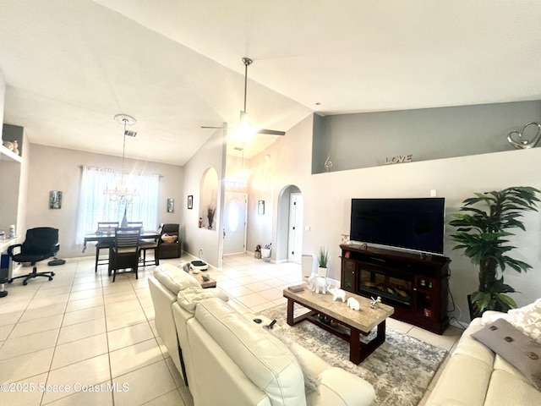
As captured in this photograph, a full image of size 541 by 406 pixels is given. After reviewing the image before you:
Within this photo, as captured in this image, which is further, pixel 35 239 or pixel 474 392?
pixel 35 239

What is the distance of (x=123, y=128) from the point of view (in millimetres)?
4832

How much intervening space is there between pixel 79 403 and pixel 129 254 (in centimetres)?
315

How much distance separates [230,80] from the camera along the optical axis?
3.68m

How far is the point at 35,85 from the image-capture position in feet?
10.8

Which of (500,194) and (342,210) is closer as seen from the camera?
(500,194)

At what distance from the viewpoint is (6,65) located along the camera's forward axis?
2891 millimetres

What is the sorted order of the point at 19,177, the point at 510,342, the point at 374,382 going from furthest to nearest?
1. the point at 19,177
2. the point at 374,382
3. the point at 510,342

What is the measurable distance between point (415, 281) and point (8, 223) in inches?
284

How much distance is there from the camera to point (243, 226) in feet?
23.9

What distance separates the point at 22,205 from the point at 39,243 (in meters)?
1.10

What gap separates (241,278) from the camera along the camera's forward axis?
4.61 meters

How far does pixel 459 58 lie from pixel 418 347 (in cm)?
316

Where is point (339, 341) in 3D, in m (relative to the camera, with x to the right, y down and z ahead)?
(0.81, 1.62, 2.51)

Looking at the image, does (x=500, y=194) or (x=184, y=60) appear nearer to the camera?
(x=500, y=194)

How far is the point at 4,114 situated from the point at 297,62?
542cm

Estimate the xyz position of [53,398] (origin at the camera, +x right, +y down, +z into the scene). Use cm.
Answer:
(-169, 153, 167)

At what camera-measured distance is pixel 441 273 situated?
2.74 metres

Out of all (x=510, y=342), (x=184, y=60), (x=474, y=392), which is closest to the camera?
(x=474, y=392)

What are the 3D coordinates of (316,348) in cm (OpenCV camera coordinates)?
(51, 161, 238)

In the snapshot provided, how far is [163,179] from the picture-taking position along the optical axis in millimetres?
6898

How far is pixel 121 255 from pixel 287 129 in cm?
476

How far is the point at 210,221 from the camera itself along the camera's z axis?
6.24 m
